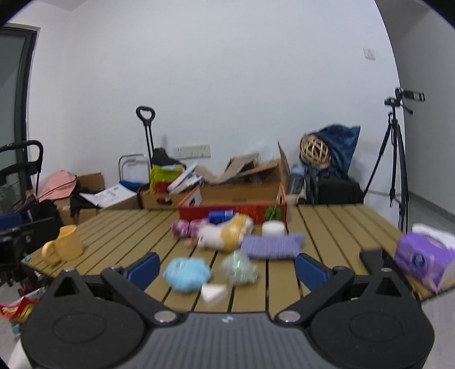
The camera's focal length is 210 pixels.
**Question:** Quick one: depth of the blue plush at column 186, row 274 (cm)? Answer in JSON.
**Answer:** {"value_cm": 35.2}

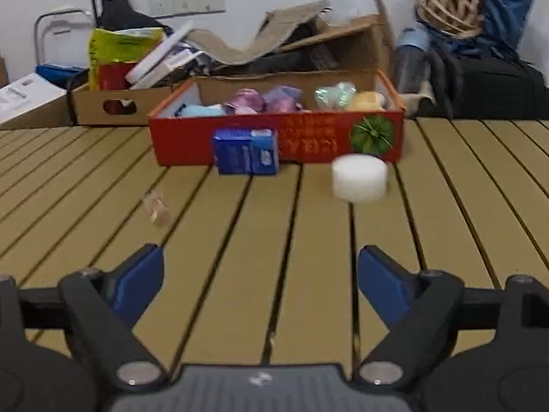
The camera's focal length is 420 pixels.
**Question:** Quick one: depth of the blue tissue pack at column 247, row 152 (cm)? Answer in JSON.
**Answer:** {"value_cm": 48.6}

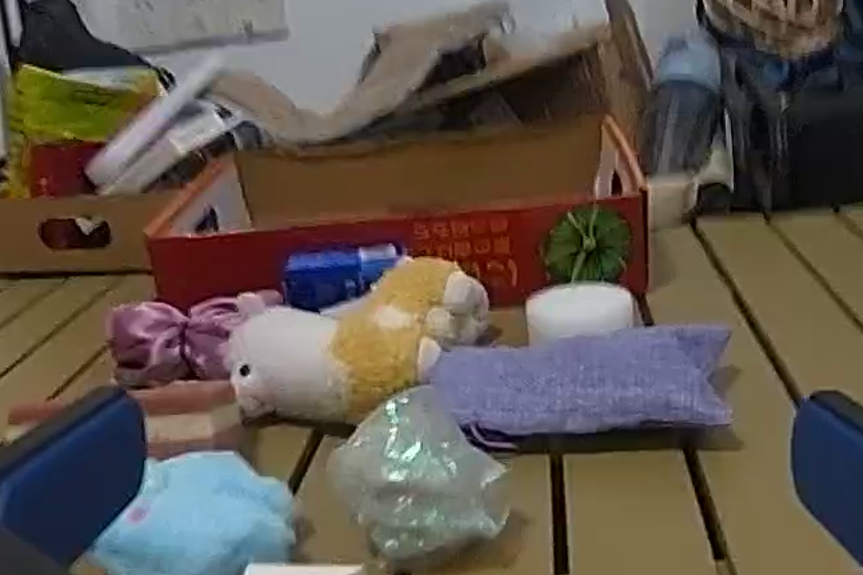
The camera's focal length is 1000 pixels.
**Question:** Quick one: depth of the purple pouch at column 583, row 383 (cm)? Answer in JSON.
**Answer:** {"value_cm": 42.7}

